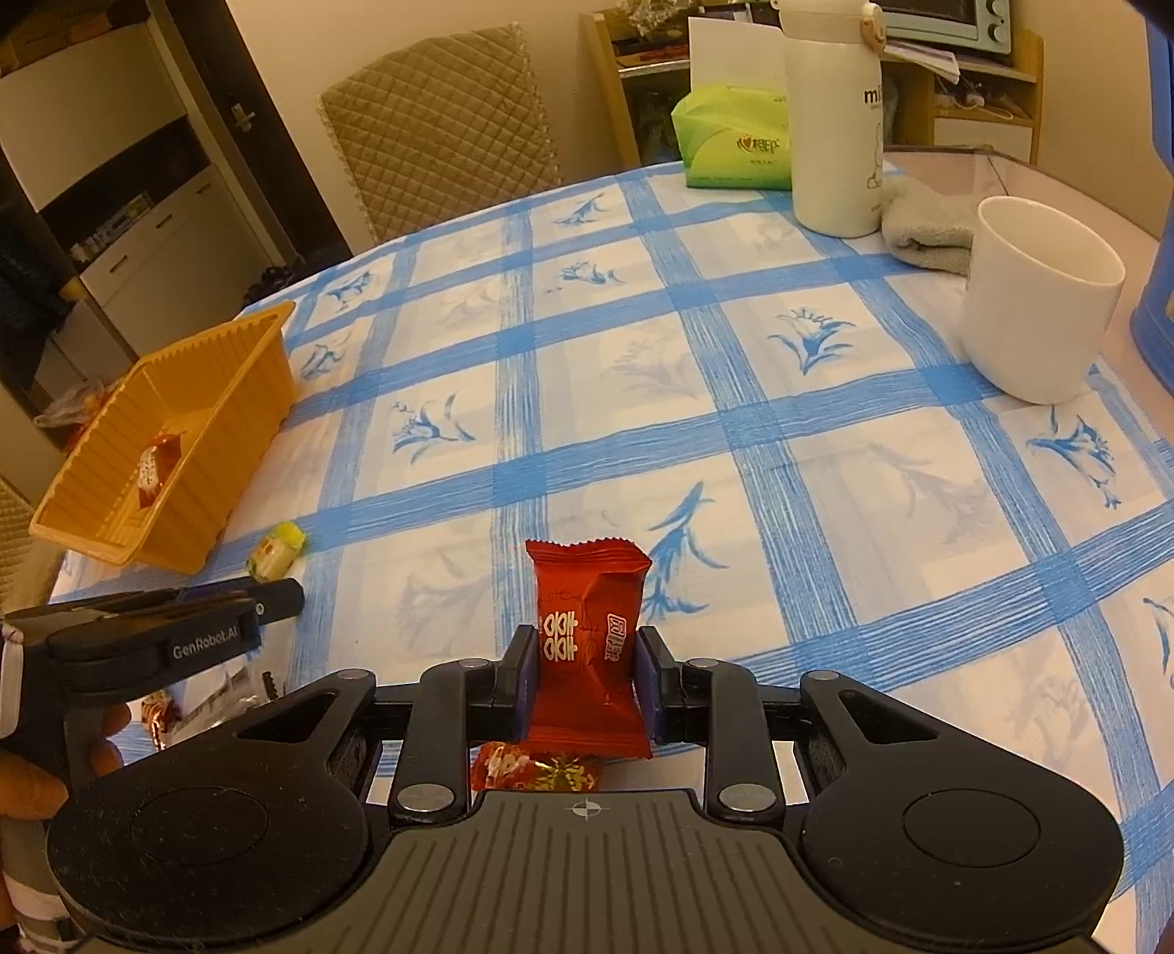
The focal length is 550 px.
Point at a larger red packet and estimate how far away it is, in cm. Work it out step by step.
Position in the image: (588, 584)
Opposite edges: (588, 542), (588, 754)
Size in the image = 754 - 542 = 212 px
True size: about 5.5 cm
Distance = focal length * true size / size in the image = 550 * 5.5 / 212 = 14.3 cm
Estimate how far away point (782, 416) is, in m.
0.245
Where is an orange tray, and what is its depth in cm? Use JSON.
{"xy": [230, 402], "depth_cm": 28.3}
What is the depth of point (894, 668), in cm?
16.7
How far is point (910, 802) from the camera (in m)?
0.050
